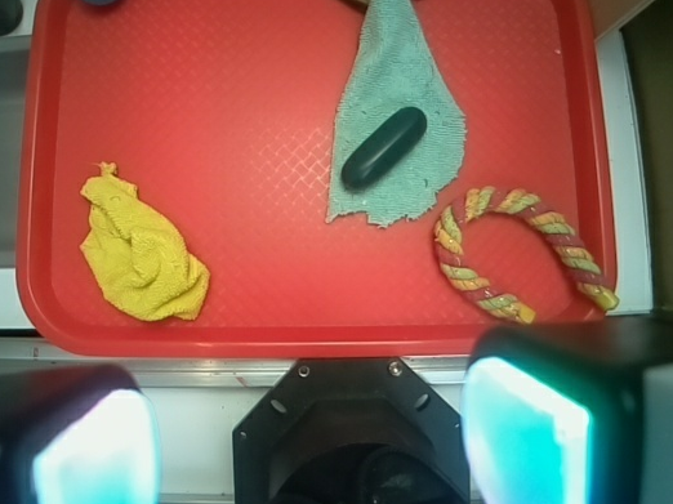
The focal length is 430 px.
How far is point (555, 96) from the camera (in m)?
0.313
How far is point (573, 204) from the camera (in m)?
0.306
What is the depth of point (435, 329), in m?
0.287
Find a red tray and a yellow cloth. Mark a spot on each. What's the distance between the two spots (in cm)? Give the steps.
Red tray: at (246, 67), depth ≈ 30.3 cm
Yellow cloth: at (139, 253), depth ≈ 25.4 cm
Offset across the image ≈ 14.4 cm
Depth offset = 30.3 - 25.4 = 4.9 cm
Total distance = √(offset across the image² + depth offset²) = √(14.4² + 4.9²) = 15.2 cm
